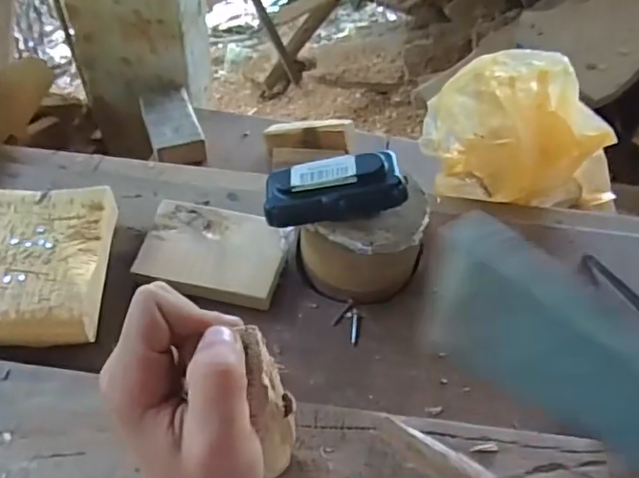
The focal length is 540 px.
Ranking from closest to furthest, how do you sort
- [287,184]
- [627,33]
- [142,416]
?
[142,416] < [287,184] < [627,33]

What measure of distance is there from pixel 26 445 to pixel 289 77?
83.57 inches

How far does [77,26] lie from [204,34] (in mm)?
168

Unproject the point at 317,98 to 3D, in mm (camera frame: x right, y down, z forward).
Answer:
(-10, -564, 2189)

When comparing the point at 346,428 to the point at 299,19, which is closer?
the point at 346,428

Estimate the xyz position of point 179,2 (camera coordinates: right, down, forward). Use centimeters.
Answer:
(-16.8, -28.4, 65.3)

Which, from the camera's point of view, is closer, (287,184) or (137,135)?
(287,184)

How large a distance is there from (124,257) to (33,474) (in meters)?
0.188

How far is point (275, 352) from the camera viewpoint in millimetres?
420

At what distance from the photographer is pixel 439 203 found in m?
0.557

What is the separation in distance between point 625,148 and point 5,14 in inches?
66.08

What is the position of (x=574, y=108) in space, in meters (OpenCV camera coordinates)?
(0.264, -0.135, 0.564)

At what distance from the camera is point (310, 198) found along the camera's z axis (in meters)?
0.407

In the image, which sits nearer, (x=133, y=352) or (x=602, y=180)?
(x=133, y=352)

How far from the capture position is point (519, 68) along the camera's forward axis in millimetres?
585

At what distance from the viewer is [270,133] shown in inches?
26.21

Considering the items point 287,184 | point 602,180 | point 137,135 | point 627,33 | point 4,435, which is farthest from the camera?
point 627,33

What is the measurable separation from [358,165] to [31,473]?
11.57 inches

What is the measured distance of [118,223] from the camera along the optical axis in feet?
1.601

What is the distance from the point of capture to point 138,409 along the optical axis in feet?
0.656

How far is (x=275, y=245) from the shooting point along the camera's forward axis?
465mm

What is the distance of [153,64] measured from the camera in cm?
72.1
